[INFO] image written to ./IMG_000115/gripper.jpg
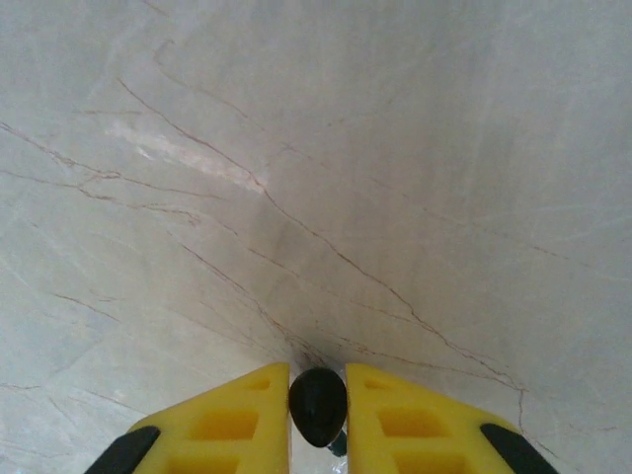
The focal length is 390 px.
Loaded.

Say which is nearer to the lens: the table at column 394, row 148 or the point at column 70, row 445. The nearer one is the table at column 394, row 148.
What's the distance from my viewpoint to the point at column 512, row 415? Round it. Roughly 0.09 m.
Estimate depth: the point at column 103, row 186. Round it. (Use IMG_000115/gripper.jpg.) Roughly 0.08 m from the viewpoint.
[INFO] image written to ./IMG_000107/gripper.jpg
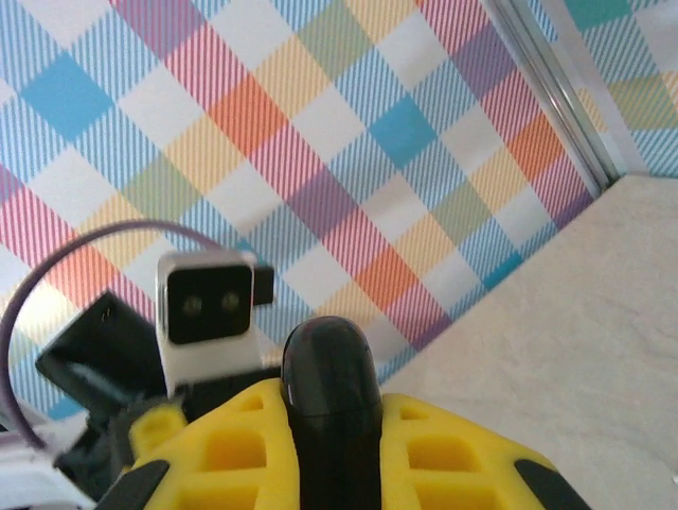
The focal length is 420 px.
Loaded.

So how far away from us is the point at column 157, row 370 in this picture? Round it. It's 0.26 m away.
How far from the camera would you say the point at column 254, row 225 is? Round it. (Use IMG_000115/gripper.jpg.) Roughly 0.08 m.
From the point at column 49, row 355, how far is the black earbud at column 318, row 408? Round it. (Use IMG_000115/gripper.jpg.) It comes to 0.08 m.
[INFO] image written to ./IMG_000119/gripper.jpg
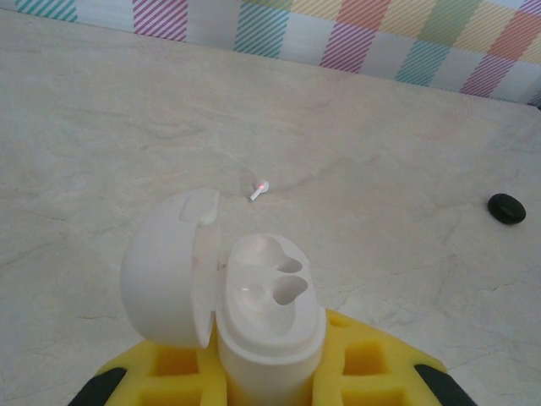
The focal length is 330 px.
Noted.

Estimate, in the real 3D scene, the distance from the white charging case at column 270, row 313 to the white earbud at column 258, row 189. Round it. Estimated: 0.32 m.
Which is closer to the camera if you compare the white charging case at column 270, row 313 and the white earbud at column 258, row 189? the white charging case
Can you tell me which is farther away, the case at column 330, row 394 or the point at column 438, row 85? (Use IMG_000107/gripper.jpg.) Farther: the point at column 438, row 85
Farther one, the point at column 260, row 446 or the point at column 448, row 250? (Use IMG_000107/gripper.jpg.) The point at column 448, row 250 is the more distant one.
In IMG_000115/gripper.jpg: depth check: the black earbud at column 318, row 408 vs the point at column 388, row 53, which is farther The black earbud at column 318, row 408 is further away.
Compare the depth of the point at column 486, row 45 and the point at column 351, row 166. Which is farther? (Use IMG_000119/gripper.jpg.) Probably the point at column 486, row 45.
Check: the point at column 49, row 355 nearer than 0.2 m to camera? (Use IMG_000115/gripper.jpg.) Yes
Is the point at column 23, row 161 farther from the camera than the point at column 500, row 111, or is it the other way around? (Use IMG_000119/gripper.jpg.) The point at column 500, row 111, by depth.
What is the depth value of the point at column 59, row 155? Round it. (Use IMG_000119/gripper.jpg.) It's roughly 0.36 m from the lens.
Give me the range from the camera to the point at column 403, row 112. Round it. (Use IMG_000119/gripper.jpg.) 0.61 m from the camera.
